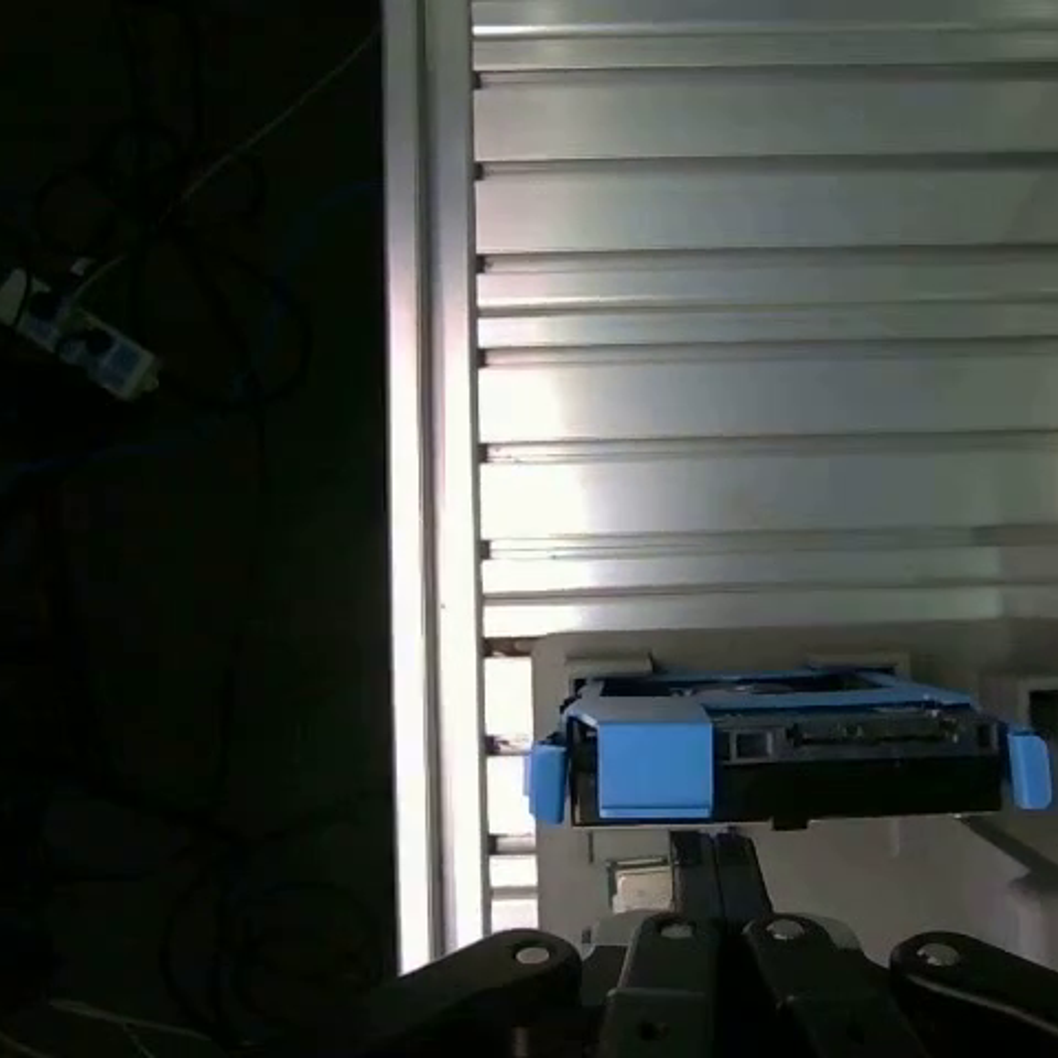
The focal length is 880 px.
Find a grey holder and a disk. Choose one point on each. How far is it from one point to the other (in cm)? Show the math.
Grey holder: pixel (1052, 880), depth ~ 21.9 cm
Disk: pixel (796, 761), depth ~ 20.0 cm
Difference in the image plane ~ 7.7 cm
Depth difference = 21.9 - 20.0 = 1.9 cm
Straight-line distance = sqrt(difference in the image plane**2 + depth difference**2) = sqrt(7.7**2 + 1.9**2) = 7.9 cm
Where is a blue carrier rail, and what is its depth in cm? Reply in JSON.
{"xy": [655, 770], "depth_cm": 19.5}
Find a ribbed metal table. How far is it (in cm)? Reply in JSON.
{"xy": [829, 331], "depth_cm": 36.2}
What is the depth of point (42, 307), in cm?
114.6
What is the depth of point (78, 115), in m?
1.175
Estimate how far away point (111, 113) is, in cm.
117.9
